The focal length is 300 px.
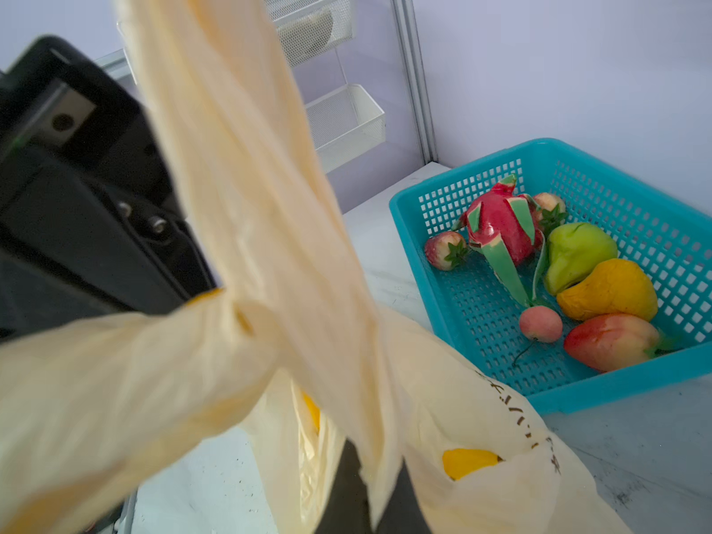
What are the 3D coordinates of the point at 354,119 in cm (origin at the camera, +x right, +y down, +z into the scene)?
(-0.1, -29.2, 62.5)

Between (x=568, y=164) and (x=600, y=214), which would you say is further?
(x=568, y=164)

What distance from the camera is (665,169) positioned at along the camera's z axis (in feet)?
1.103

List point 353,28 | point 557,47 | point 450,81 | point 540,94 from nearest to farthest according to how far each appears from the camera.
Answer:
point 557,47 → point 540,94 → point 353,28 → point 450,81

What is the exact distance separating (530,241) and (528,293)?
6.2 cm

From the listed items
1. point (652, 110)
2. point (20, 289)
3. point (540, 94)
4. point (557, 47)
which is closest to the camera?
point (20, 289)

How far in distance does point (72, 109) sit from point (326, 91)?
1.925 feet

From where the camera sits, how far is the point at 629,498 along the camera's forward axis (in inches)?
9.17

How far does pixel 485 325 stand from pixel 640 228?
0.627 feet

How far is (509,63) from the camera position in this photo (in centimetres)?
45.6

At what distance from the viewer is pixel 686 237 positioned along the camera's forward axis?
0.877 feet

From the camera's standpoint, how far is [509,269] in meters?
0.368

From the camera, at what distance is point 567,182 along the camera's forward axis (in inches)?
15.97

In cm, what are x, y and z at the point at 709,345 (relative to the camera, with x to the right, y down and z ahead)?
(23.7, 4.9, 19.3)

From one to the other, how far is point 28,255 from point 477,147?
0.669 metres

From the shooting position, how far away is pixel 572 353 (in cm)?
30.1

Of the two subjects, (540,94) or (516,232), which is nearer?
(516,232)

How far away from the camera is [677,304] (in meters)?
0.284

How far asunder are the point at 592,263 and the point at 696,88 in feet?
0.611

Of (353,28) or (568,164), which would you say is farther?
(353,28)

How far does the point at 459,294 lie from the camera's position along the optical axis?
42.0 centimetres

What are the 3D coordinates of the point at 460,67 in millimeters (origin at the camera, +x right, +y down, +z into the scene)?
(199, -355, 551)

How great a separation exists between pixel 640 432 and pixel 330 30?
59.6cm
